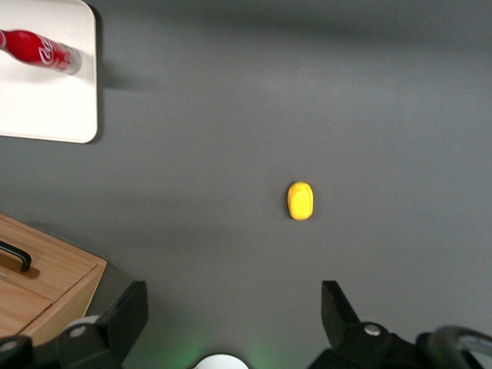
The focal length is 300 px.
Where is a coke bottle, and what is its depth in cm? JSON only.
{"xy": [29, 48], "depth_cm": 44.7}
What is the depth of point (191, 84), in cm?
58.6
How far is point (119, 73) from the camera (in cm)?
58.1
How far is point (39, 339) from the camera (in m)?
0.47
